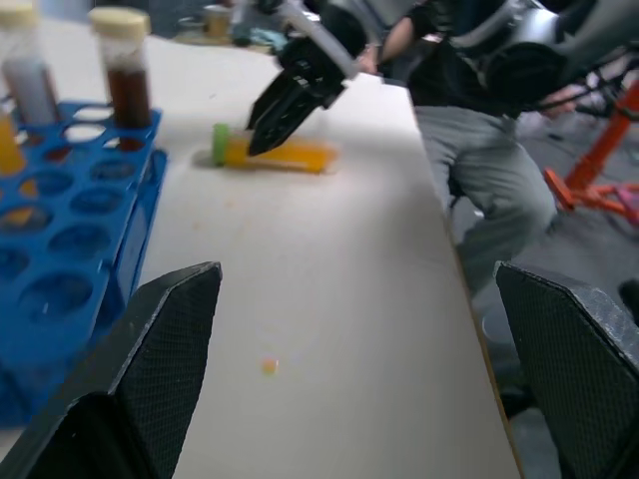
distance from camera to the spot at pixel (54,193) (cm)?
23.5 centimetres
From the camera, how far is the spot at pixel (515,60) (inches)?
12.5 inches
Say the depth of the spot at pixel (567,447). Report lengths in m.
0.072 metres
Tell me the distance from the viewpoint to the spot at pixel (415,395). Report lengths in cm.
20.2 centimetres
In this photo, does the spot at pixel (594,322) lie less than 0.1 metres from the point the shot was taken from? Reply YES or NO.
YES
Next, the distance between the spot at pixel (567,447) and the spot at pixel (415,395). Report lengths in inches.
5.4 inches
